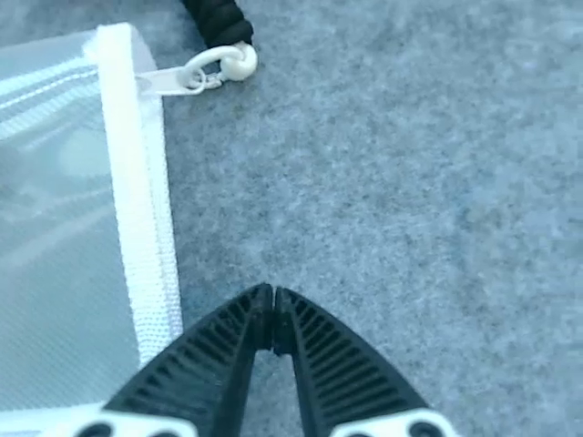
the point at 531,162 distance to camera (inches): 5.7
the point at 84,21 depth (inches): 6.3
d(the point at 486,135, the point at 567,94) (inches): 1.3
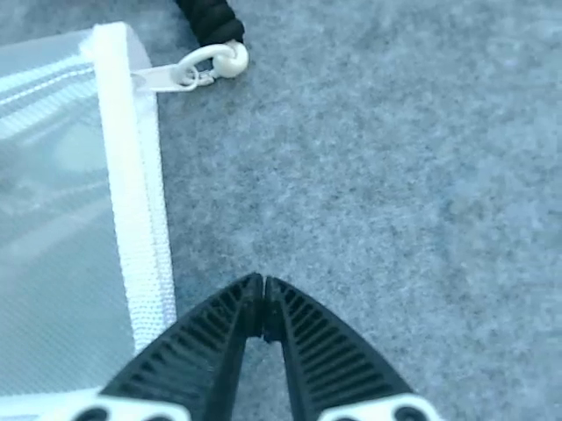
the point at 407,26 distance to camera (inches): 6.1
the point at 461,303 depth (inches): 5.5
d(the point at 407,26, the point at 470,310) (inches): 4.3
